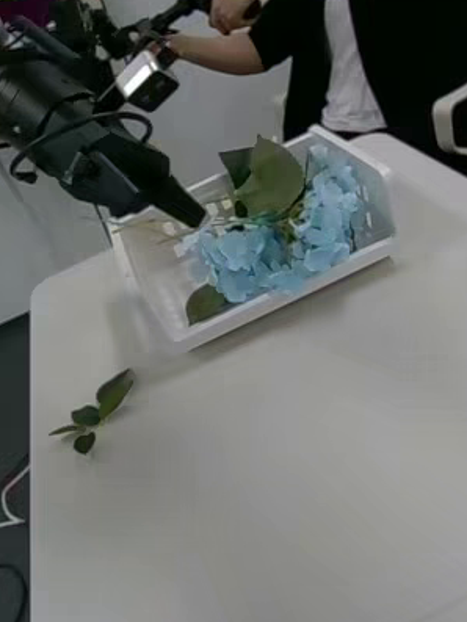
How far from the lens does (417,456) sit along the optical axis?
56.7 centimetres

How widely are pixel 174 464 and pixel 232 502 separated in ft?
0.320

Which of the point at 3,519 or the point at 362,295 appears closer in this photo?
the point at 362,295

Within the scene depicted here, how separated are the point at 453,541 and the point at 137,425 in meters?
0.400

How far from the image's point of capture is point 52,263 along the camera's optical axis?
266.9cm

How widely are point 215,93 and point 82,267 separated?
5.171 feet

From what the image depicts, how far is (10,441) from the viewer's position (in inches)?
83.07

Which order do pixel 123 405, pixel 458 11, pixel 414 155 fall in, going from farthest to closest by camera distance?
pixel 458 11 > pixel 414 155 > pixel 123 405

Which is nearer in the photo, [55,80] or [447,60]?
[55,80]

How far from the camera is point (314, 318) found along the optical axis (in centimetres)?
79.7

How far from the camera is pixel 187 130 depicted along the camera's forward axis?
257.4 centimetres

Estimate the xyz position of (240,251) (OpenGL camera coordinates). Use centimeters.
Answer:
(1.0, 7.9, -84.4)

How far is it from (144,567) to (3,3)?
200.5 cm

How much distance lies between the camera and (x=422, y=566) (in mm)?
480

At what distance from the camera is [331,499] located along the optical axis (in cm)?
56.4

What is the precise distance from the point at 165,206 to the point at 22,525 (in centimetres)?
146.8

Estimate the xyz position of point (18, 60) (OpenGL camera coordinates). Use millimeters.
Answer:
(-197, 229, -589)

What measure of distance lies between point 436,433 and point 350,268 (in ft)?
0.961

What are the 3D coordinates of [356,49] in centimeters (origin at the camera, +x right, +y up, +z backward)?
(27.9, 59.0, -141.8)

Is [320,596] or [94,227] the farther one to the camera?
[94,227]

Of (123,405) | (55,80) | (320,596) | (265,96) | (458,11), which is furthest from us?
(265,96)

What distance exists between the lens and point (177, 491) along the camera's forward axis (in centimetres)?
63.8

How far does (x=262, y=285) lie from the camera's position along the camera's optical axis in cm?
85.6
